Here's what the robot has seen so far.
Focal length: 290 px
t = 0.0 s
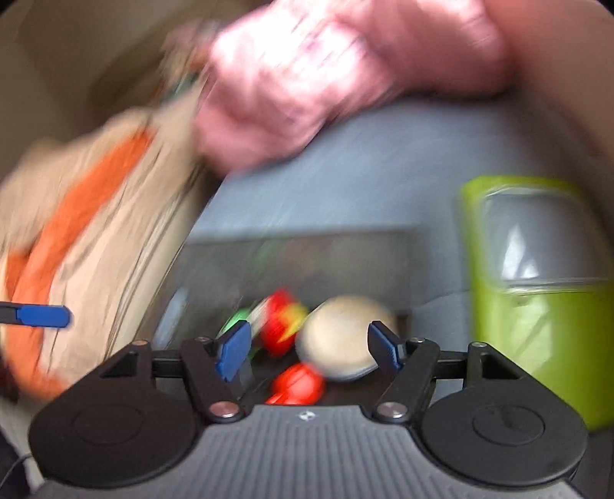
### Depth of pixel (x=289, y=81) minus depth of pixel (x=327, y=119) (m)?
-0.128 m

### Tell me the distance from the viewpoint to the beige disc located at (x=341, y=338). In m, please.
0.299 m

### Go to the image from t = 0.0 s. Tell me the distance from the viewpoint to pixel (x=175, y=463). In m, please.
0.040 m

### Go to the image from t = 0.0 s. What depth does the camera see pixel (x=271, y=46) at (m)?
0.479 m

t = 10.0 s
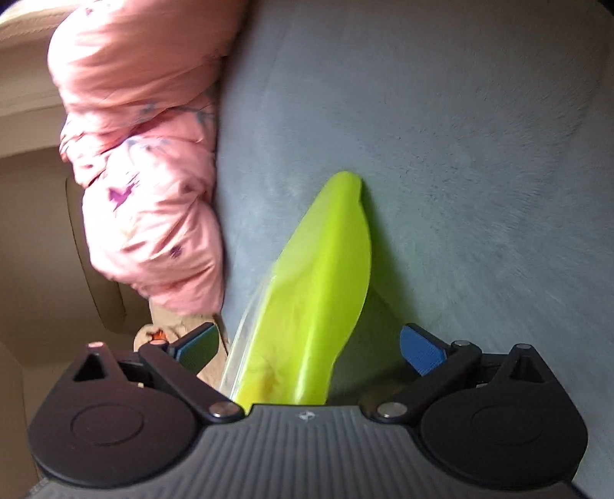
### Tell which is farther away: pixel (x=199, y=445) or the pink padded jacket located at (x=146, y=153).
The pink padded jacket located at (x=146, y=153)

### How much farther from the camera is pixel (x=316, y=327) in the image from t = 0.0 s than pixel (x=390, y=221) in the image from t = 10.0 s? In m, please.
0.113 m

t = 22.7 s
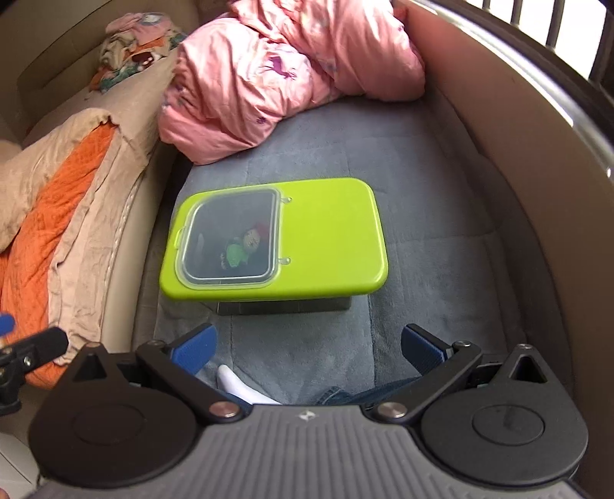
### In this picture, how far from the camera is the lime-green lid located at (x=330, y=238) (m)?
0.438 m

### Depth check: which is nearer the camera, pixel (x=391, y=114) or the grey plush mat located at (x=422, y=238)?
The grey plush mat located at (x=422, y=238)

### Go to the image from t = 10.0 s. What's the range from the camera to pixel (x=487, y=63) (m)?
0.106 m

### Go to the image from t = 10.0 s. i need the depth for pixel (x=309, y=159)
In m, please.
0.280 m

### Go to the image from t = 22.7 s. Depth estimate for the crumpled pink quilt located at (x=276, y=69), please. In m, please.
0.615 m

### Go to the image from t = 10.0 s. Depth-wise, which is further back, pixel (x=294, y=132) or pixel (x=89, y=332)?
Pixel (x=89, y=332)

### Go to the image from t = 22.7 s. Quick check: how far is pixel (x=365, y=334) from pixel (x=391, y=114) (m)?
0.661 m

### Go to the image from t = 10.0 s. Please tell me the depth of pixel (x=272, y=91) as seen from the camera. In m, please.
0.323 m

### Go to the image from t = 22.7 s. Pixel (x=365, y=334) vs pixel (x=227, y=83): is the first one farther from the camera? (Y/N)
N

